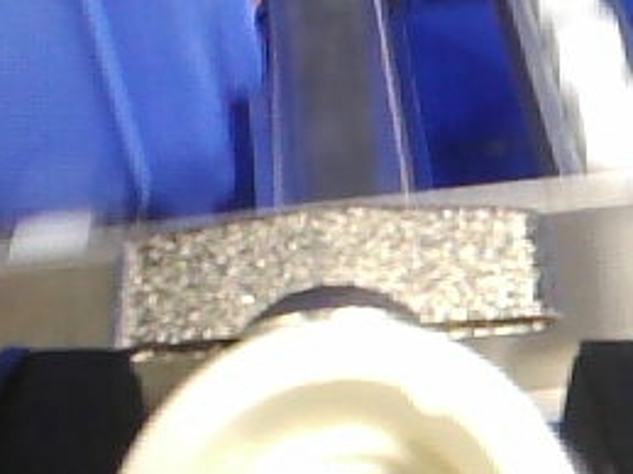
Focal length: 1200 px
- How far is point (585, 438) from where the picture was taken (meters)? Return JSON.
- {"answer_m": 0.102}
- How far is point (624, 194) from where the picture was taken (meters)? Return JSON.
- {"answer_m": 0.341}
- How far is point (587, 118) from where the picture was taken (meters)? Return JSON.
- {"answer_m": 0.365}
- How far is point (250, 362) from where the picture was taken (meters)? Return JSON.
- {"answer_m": 0.096}
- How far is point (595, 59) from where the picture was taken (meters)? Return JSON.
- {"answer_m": 0.384}
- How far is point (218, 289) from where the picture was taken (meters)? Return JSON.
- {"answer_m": 0.119}
